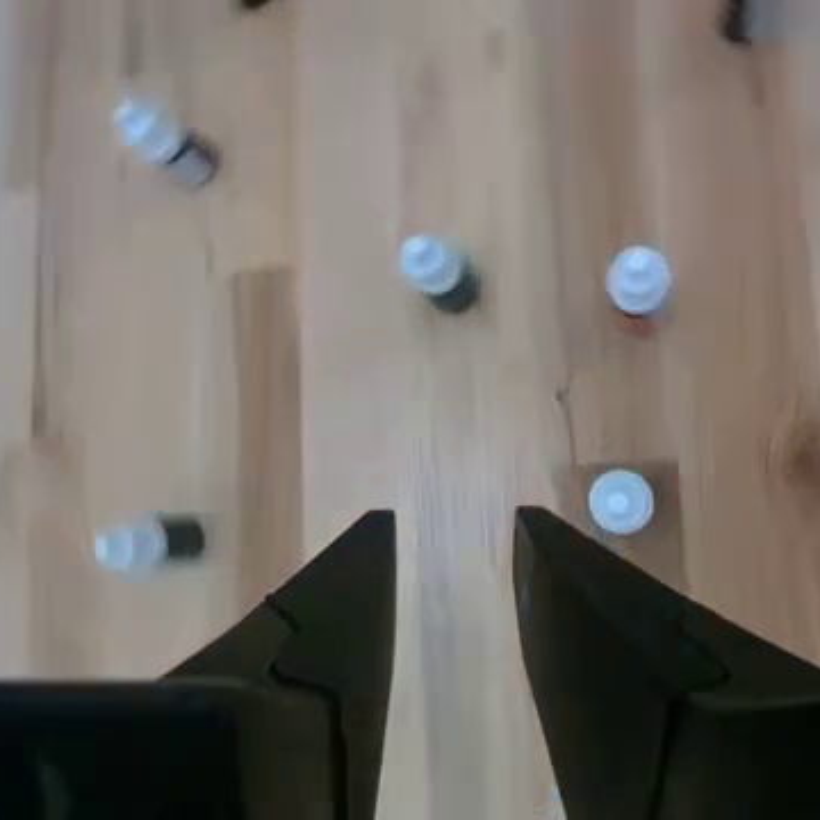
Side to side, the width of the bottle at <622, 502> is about 1.8 cm.
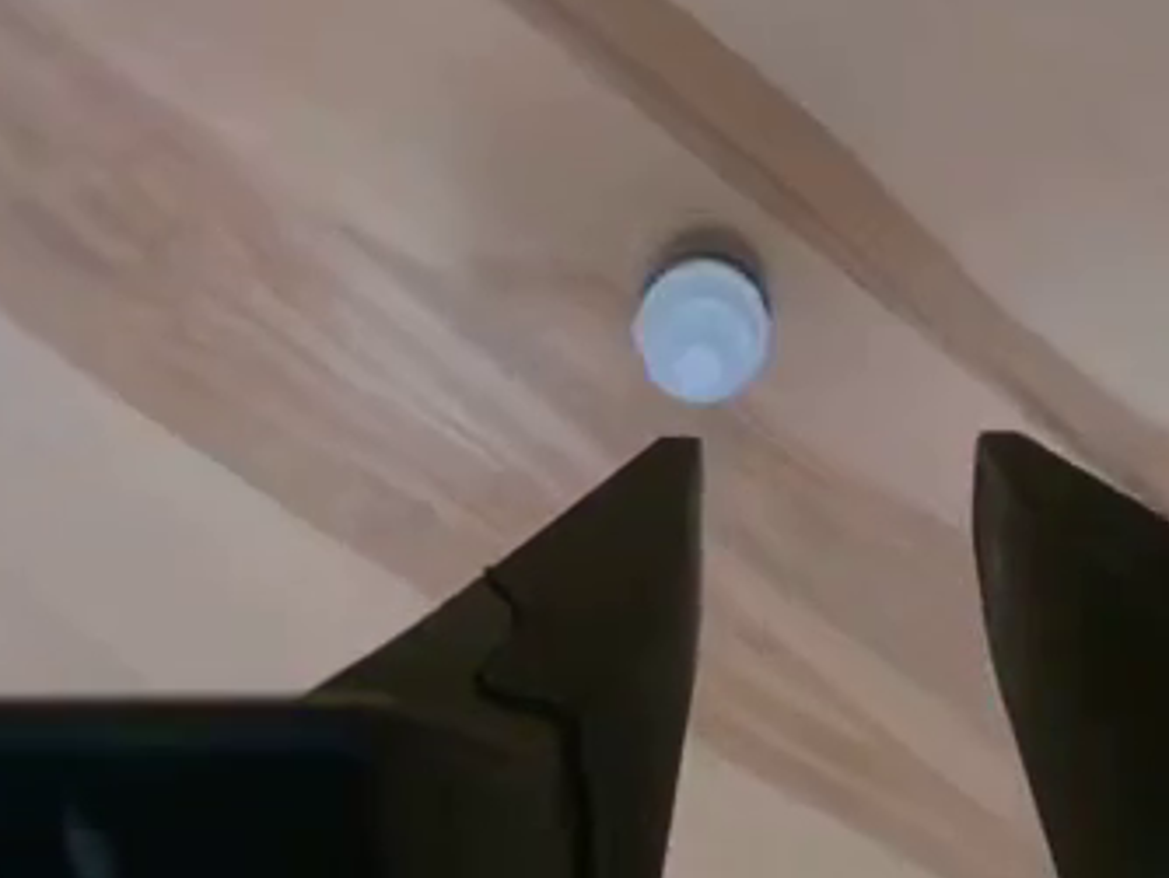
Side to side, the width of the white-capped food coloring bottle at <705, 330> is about 1.9 cm.
